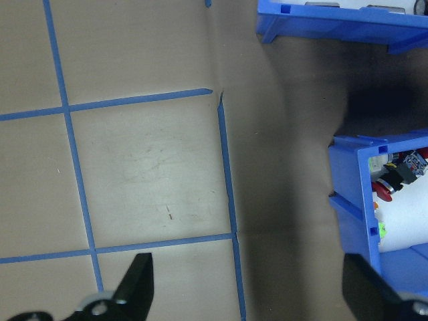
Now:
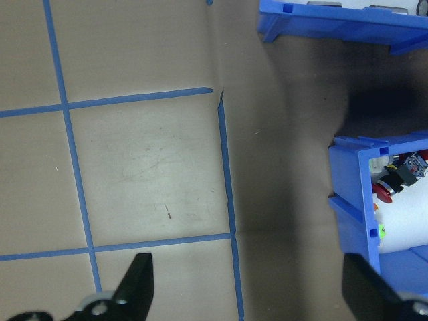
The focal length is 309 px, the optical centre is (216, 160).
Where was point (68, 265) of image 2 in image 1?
[70, 267]
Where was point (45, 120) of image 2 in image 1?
[47, 122]
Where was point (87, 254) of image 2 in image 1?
[89, 255]
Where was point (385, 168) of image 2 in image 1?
[385, 166]
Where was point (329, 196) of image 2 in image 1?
[329, 196]
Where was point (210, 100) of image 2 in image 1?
[210, 101]
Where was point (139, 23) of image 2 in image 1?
[139, 26]
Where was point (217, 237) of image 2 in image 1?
[218, 237]
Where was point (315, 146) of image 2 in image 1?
[315, 145]
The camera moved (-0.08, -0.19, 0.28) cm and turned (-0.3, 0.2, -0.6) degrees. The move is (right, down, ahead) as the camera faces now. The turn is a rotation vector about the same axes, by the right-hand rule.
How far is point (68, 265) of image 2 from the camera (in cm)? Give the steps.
Match in image 1: (70, 267)
Lens distortion: small
With the camera's turn undone = (70, 267) rotated by (0.3, -0.2, 0.6) degrees = (68, 264)
Disparity in y = 264 - 265 = -1 px, too small to triangulate
Estimated depth ~ 52.7 cm
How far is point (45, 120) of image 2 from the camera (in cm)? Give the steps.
Match in image 1: (47, 122)
Lens distortion: small
With the camera's turn undone = (47, 122) rotated by (0.3, -0.2, 0.6) degrees = (46, 119)
Disparity in x = 46 - 45 = 1 px, too small to triangulate
Estimated depth ~ 48.8 cm
